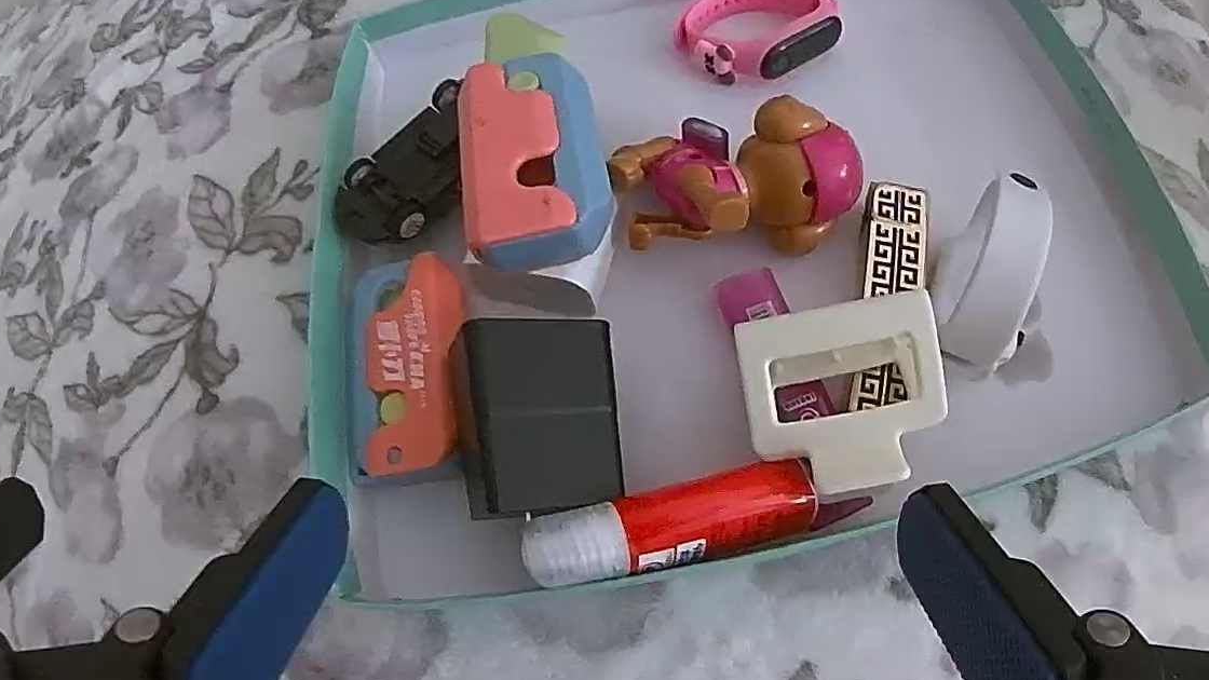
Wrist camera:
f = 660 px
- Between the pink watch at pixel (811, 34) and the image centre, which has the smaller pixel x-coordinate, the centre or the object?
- The centre.
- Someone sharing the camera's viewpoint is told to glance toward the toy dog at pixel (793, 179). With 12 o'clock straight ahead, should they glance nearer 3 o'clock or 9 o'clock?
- 3 o'clock.
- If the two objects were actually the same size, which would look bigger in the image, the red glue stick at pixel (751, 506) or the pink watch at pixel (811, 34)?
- The red glue stick.
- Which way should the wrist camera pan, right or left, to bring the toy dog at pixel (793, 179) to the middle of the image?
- Right.
